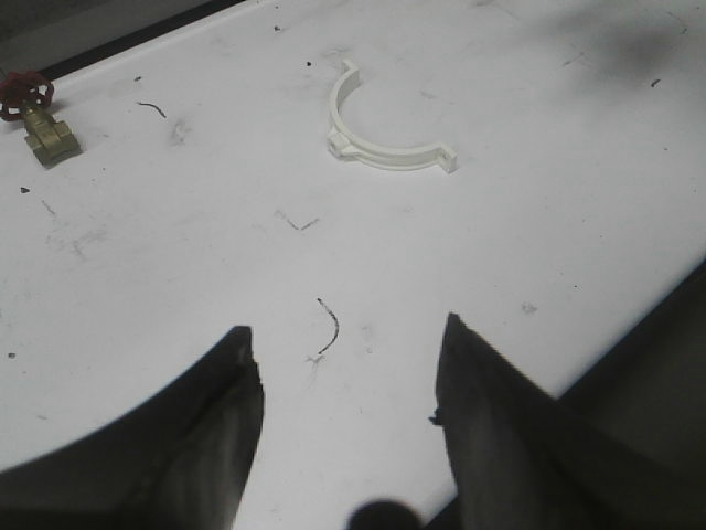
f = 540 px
The scene depth at the surface at (267, 125) is 48.3 centimetres.
Looking at the surface at (216, 393) and the surface at (270, 154), what sits nearer the lens is the surface at (216, 393).
Seen from the camera, the surface at (393, 119) lies at a depth of 49.0 centimetres.
The direct distance between the surface at (600, 509) and the surface at (216, 393) works out to 5.8 centimetres.
Of the surface at (600, 509) and the surface at (426, 358), the more distant from the viewpoint is the surface at (426, 358).
From the viewpoint of this photo, the surface at (42, 187) is 44.1 centimetres away.
